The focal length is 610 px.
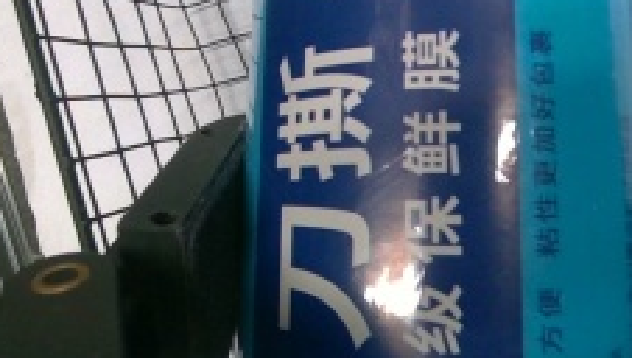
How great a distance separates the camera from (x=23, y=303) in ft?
0.217

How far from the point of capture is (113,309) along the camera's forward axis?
65 millimetres

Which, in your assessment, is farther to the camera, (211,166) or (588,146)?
(211,166)

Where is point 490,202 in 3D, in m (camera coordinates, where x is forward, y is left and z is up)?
(0.062, -0.018, -0.002)

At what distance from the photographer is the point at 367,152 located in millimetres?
66

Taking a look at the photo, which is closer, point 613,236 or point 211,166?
point 613,236

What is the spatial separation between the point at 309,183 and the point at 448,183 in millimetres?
16

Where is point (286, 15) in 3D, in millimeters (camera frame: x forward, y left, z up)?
(72, 3, 20)

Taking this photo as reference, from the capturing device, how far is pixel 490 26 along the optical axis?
6.1 cm

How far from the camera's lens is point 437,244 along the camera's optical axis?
6.3cm

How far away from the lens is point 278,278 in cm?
7.2

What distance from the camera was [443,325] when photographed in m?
0.063

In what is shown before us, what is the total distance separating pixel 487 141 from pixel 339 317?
0.025 meters

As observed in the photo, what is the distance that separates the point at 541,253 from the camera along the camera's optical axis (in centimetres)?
6.1

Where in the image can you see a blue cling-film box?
[457, 152]

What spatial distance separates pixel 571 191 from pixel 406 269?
19 mm

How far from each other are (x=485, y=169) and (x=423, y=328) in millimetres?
18
